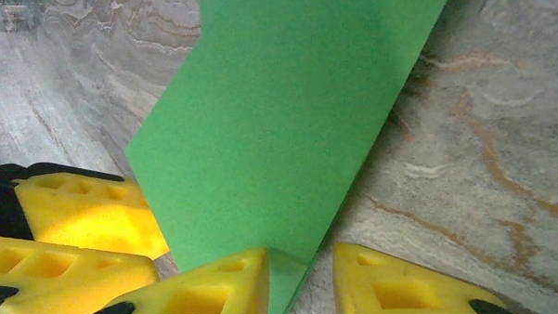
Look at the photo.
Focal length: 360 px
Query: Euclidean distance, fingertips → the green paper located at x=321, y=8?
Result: 6.3 centimetres
